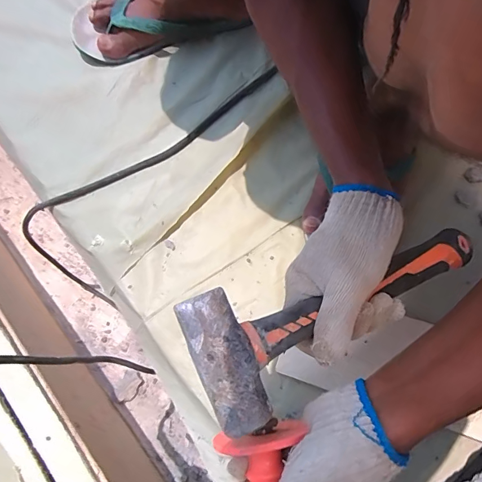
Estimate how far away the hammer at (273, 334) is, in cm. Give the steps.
Edges: (194, 366), (473, 254)
Actual size across the line of sight: about 25.3 cm
Size in pixels = sqrt((473 - 194)^2 + (366 - 254)^2) = 301 px
Focal length: about 400 px
Distance from the camera = focal length * actual size / size in pixels = 400 * 25.3 / 301 = 33.6 cm
